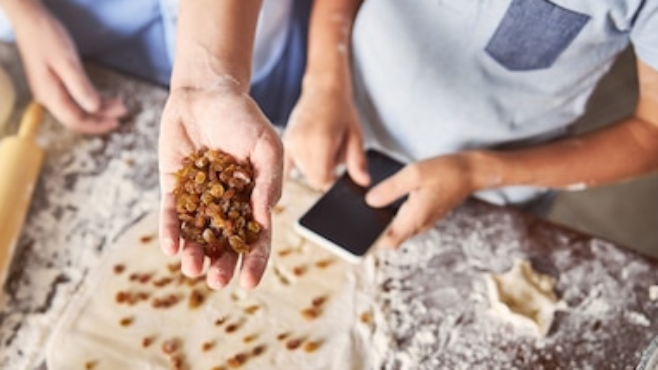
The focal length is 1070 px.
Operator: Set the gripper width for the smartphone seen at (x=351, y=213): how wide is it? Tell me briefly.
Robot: Probably around 7.1cm.
